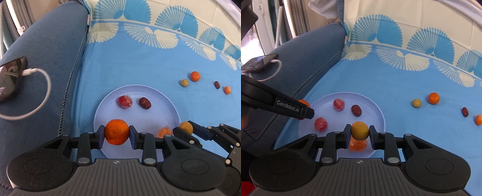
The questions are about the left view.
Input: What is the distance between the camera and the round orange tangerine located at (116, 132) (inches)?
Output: 5 in
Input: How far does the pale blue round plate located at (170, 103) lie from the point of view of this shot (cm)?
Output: 26 cm
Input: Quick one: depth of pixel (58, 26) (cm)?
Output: 23 cm
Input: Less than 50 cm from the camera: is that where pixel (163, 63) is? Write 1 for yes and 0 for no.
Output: 1
